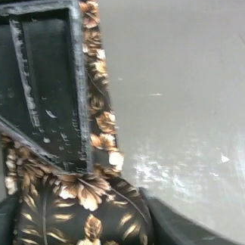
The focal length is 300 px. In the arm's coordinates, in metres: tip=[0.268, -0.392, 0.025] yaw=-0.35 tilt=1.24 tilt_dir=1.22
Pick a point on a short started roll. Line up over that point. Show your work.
Short started roll: at (76, 234)
Going straight down, the gripper lands at: (81, 196)
Gap right in the image: about -0.002 m
Gap up in the image: about -0.024 m
Image right, in the arm's axes = (cos(yaw), sin(yaw)) = (cos(-0.35), sin(-0.35)) = (0.939, -0.343)
Image up, in the arm's axes = (-sin(yaw), cos(yaw)) = (0.343, 0.939)
Move = gap right * image right + gap up * image up = -0.002 * (0.939, -0.343) + (-0.024) * (0.343, 0.939) = (-0.010, -0.022) m
Target = tip + move = (0.268, -0.392) + (-0.010, -0.022) = (0.258, -0.414) m
Length of the move = sqrt((-0.010)^2 + (-0.022)^2) = 0.024 m
Lined up before the move (within 0.02 m)? 0.024 >= 0.02, so no
